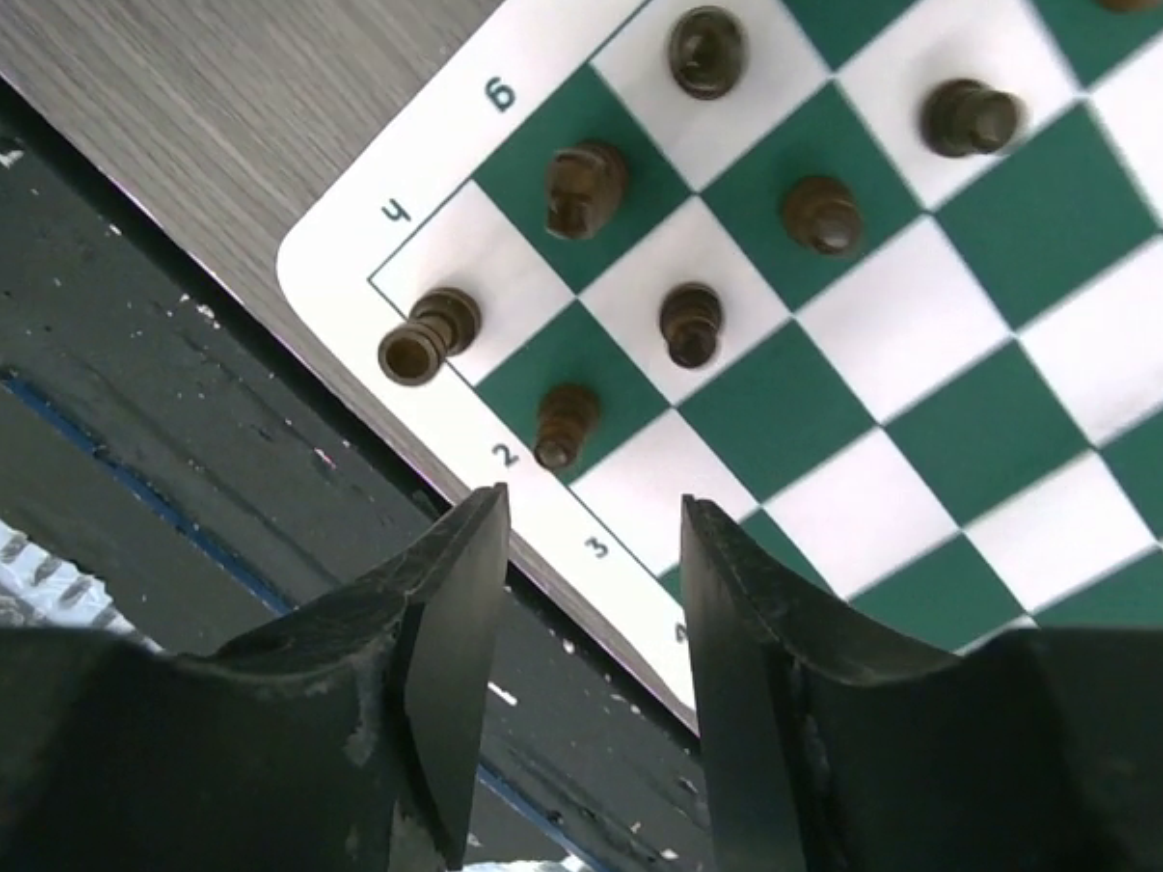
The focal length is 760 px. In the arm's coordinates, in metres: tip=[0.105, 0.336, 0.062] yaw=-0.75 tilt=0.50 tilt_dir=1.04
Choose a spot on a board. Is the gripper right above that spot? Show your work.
Board: pixel (371, 251)
Spot straight below the gripper: (616, 421)
Gap right in the picture ≈ -0.060 m
Gap up in the picture ≈ 0.042 m
Picture right, in the arm's axes = (cos(yaw), sin(yaw)) = (cos(-0.75), sin(-0.75)) = (0.732, -0.682)
Picture up, in the arm's axes = (-sin(yaw), cos(yaw)) = (0.682, 0.732)
Move = gap right × picture right + gap up × picture up = -0.060 × (0.732, -0.682) + 0.042 × (0.682, 0.732) = (-0.015, 0.072) m
Target = tip + move = (0.105, 0.336) + (-0.015, 0.072) = (0.090, 0.408) m
Distance to move = √((-0.015)² + 0.072²) = 0.074 m
Lined up (within 0.02 m)? 0.074 ≥ 0.02, so no
